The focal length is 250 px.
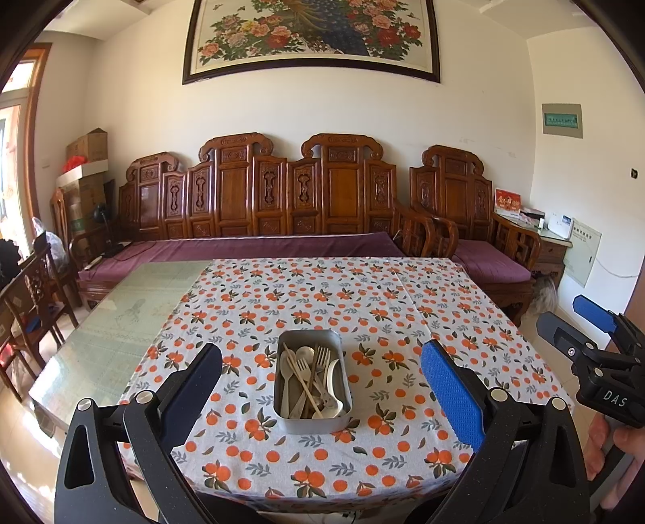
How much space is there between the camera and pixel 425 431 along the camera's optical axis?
0.335 metres

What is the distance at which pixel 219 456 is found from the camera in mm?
287

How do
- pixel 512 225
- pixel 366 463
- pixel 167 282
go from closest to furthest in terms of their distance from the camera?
pixel 366 463
pixel 167 282
pixel 512 225

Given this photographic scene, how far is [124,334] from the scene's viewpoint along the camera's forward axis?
510 millimetres

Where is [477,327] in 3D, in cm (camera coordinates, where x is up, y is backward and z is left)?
(-14.4, -57.3, -42.3)

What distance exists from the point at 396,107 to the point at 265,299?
1.496 metres

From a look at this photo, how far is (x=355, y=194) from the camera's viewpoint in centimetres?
150.5

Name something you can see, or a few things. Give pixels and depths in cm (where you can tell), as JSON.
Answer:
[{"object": "glass-topped table", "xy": [120, 319]}, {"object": "orange-patterned tablecloth", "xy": [323, 298], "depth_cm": 70.9}, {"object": "carved wooden sofa", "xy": [281, 209], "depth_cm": 151.4}, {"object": "grey metal tin", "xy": [311, 417]}]

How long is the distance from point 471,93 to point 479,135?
0.343 meters

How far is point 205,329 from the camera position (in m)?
0.567

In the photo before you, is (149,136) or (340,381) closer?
(340,381)

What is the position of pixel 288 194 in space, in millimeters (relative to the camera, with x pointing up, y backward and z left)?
(502, -1496, 210)

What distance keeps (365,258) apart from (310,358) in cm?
57.5

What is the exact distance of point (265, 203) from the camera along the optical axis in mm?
1506

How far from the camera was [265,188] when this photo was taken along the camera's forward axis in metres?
1.484

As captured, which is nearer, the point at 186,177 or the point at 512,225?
the point at 512,225

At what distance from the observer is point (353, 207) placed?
1.523 m

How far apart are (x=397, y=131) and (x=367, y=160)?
0.316 metres
